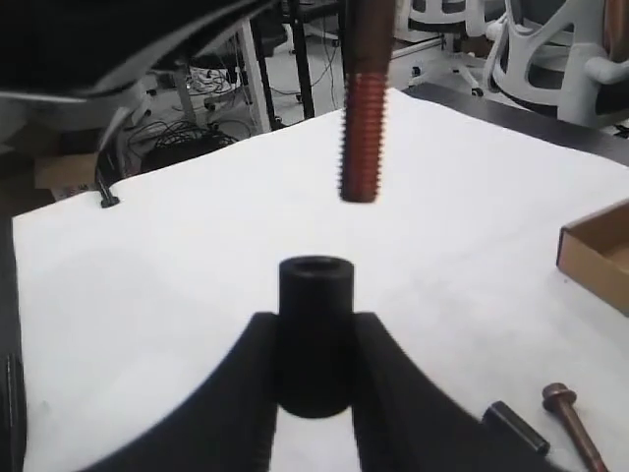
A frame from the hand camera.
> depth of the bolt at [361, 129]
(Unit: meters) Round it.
Roughly 0.11 m
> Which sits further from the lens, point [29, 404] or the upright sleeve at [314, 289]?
Point [29, 404]
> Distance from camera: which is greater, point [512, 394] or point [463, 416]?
Point [512, 394]
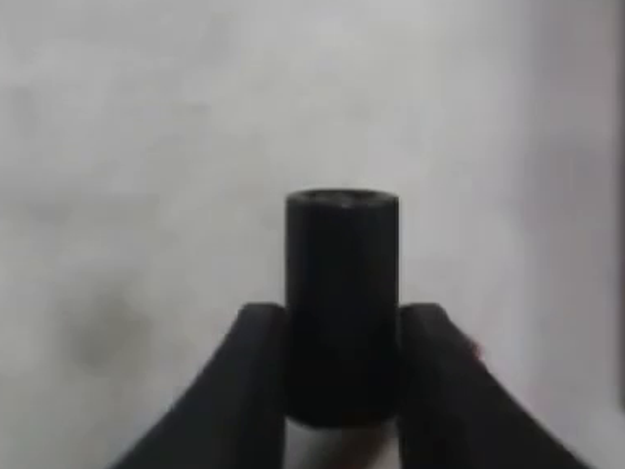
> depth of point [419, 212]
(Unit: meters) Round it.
Roughly 0.18 m
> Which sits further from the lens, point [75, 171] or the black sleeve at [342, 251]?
Point [75, 171]
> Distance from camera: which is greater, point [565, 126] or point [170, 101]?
Point [565, 126]
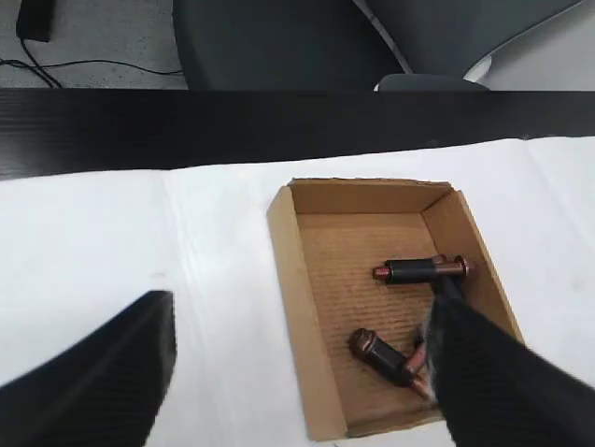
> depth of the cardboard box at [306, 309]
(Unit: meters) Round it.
Roughly 0.27 m
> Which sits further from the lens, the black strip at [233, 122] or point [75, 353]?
The black strip at [233, 122]
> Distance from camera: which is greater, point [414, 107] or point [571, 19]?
Point [571, 19]
